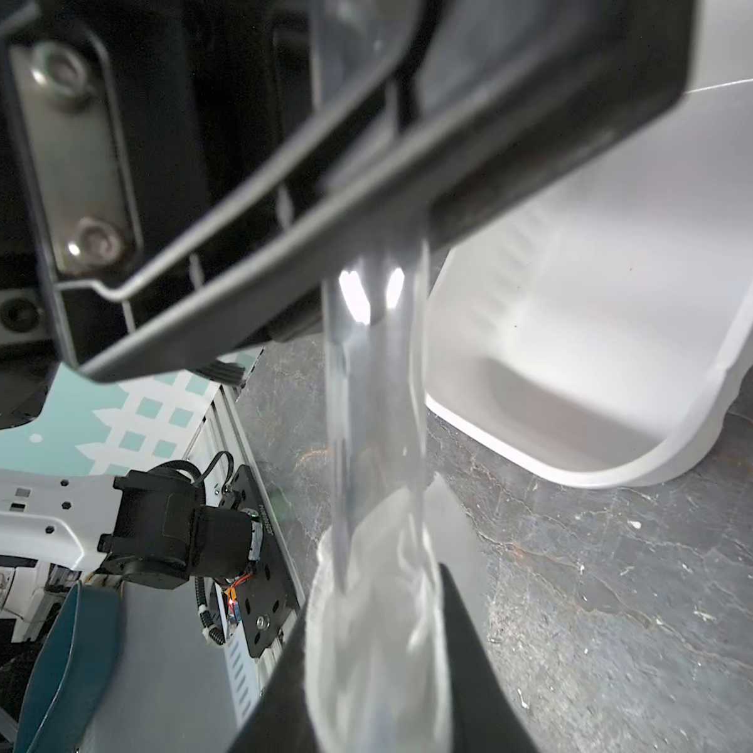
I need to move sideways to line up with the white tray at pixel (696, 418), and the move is 11.4cm to the right.
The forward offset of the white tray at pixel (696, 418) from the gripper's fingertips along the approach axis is 6.6cm.
